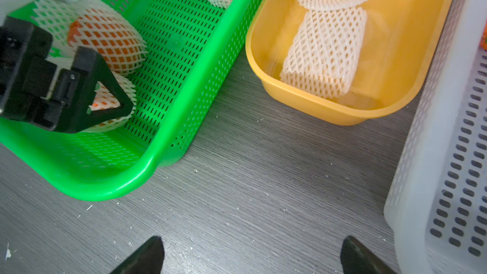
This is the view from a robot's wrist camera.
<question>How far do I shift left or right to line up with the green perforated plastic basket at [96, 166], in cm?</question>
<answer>left: 15.4 centimeters</answer>
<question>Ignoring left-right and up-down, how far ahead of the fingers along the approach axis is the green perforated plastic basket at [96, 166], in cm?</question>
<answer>8.5 centimeters</answer>
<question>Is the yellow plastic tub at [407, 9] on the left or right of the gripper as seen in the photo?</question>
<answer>right</answer>
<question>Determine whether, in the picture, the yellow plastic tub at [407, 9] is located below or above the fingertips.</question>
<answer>above</answer>
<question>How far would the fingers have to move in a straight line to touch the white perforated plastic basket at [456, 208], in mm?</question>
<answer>219 millimeters</answer>
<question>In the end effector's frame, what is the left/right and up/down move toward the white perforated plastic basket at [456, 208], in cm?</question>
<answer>right: 19.9 centimeters, down: 5.1 centimeters</answer>
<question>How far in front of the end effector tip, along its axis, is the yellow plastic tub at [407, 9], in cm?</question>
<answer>21.7 centimeters</answer>
